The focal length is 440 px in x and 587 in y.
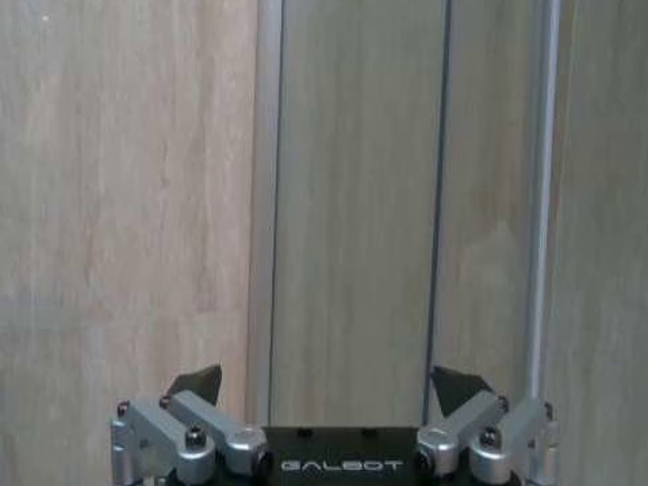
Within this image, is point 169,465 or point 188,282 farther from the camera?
point 188,282

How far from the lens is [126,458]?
0.15m

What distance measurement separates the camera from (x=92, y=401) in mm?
636

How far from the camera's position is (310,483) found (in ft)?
0.43

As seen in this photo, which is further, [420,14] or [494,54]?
[420,14]

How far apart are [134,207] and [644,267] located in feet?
3.40

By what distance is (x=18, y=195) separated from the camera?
0.57 m

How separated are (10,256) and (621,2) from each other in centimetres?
127.3

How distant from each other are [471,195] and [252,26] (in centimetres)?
45.3

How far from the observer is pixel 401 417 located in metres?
0.46

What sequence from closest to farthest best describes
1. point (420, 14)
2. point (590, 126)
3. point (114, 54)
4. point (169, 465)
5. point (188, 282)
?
point (169, 465) < point (420, 14) < point (114, 54) < point (188, 282) < point (590, 126)

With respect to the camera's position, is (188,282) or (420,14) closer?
(420,14)

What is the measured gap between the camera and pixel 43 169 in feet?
1.90

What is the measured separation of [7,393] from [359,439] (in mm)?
628

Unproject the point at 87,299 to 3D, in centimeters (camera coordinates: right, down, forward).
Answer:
(-34.2, 6.1, 62.1)

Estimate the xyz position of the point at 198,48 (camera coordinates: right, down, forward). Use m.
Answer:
(-0.195, -0.225, 0.667)

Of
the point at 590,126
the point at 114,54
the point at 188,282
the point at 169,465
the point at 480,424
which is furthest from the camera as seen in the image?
the point at 590,126

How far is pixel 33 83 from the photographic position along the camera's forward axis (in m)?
0.56

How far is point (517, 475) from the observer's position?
0.471 feet

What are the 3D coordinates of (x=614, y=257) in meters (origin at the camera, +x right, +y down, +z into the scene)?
(0.659, 0.025, 1.034)

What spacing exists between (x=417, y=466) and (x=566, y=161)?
1.16 metres

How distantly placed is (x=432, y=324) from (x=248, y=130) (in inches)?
16.35

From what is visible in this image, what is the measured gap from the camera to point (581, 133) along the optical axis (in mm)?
1104
